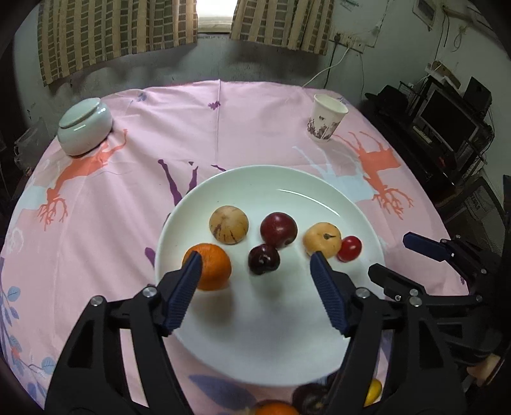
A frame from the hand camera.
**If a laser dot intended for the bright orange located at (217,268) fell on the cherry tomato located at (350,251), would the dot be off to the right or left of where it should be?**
right

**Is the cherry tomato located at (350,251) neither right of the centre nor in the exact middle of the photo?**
no

